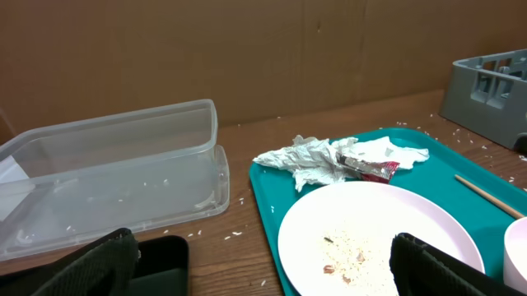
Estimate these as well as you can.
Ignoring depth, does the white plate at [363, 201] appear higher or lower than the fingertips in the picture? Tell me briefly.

In the picture, the white plate at [363, 201] appears higher than the fingertips.

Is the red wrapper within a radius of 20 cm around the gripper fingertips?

Nope

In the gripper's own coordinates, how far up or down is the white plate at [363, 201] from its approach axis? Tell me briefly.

Shift 13.0 cm down.

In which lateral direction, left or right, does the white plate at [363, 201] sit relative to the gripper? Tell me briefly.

Right for the white plate.

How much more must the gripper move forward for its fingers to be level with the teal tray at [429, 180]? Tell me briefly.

23.9 cm ahead.

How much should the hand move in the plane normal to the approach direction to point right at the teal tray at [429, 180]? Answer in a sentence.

It's 22.7 cm right and 12.8 cm down in the gripper's frame.

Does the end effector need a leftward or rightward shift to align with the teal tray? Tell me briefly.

Right!

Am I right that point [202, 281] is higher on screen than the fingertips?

Nope.

